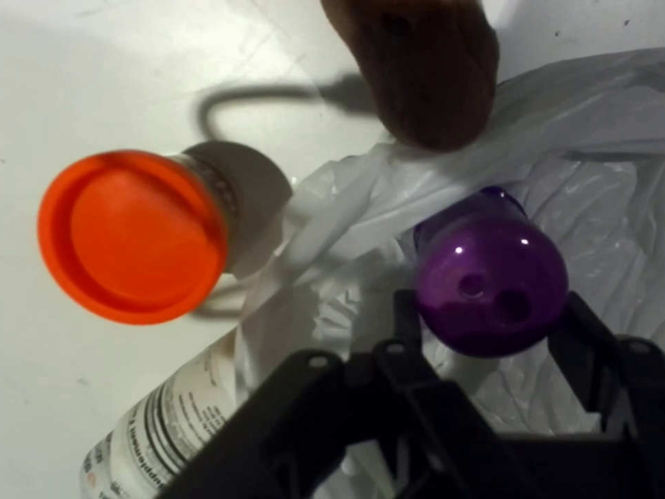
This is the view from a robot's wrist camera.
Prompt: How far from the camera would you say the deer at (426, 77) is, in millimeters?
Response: approximately 139 millimeters

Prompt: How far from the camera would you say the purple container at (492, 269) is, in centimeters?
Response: approximately 14.6 centimeters

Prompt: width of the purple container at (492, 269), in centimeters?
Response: approximately 4.4 centimeters

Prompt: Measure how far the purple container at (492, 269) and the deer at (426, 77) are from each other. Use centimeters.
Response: approximately 5.7 centimeters

